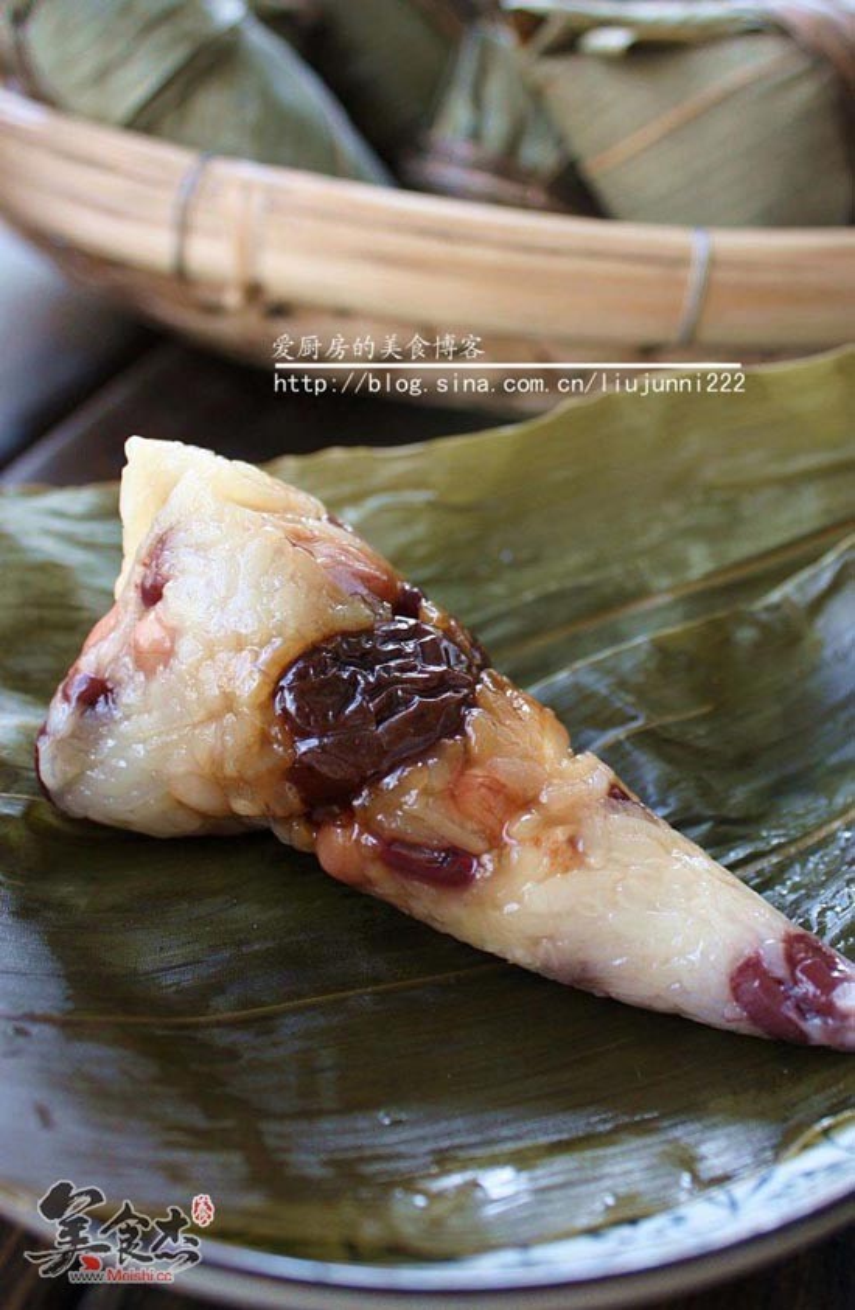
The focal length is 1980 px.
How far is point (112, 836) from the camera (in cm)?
23.4
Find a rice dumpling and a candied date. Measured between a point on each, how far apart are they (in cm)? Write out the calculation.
Rice dumpling: pixel (496, 132), depth ~ 38.2 cm
Candied date: pixel (372, 704), depth ~ 22.5 cm
Difference across the image ~ 10.8 cm
Depth difference = 38.2 - 22.5 = 15.7 cm
Distance = sqrt(difference across the image**2 + depth difference**2) = sqrt(10.8**2 + 15.7**2) = 19.1 cm
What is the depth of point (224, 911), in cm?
22.8
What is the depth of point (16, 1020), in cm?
21.2
